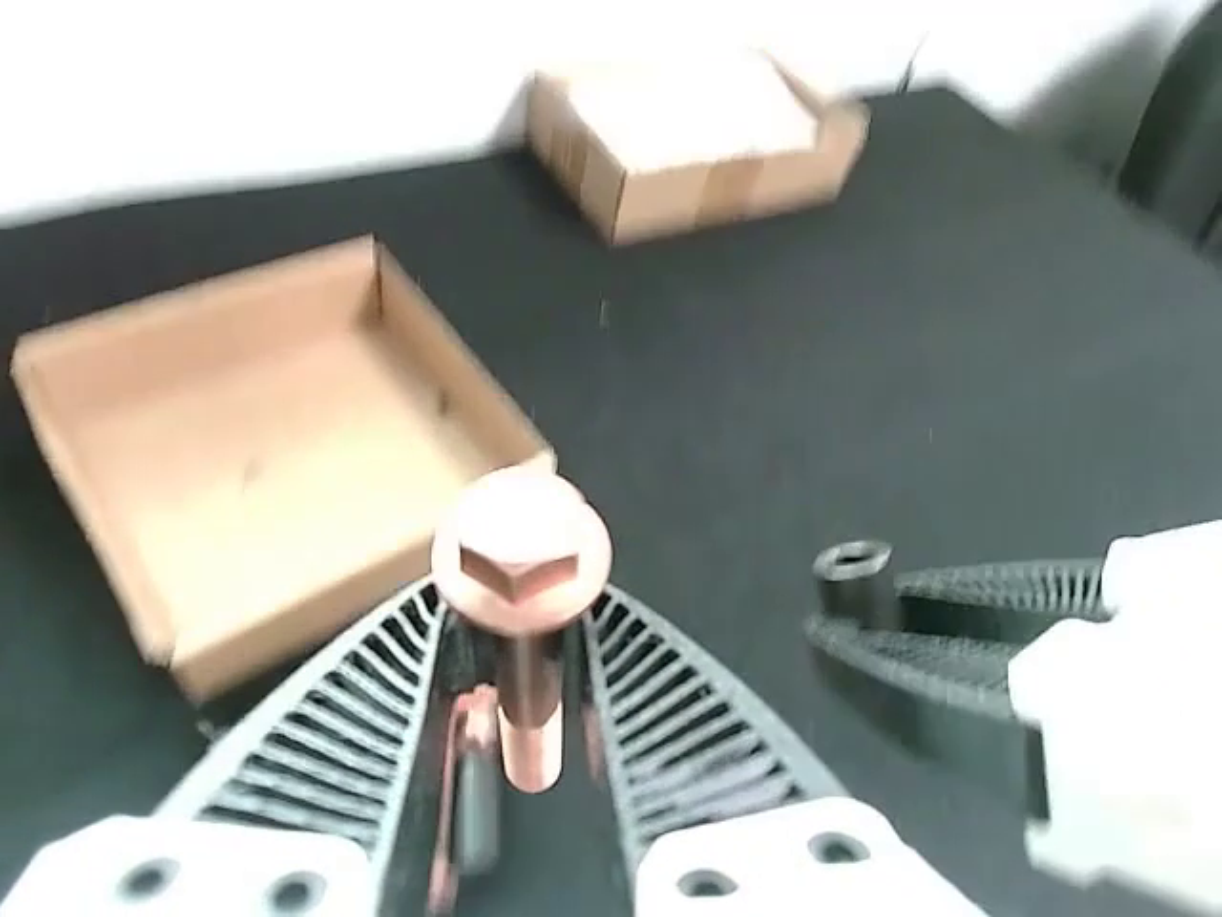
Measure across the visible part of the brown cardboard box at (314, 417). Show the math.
Actual size ~ 17.4 cm
Edge pixels: (86, 532), (462, 344)
Size in the image = sqrt((462 - 86)**2 + (532 - 344)**2) = 420 px
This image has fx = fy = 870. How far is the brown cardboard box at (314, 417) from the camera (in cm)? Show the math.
Distance from the camera = focal length * actual size / size in the image = 870 * 17.4 / 420 = 36.0 cm
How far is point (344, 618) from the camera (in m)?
0.34
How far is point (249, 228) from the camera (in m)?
0.48
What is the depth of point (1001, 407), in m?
0.53
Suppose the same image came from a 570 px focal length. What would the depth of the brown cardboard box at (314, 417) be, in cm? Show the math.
Distance from the camera = focal length * actual size / size in the image = 570 * 17.4 / 420 = 23.6 cm
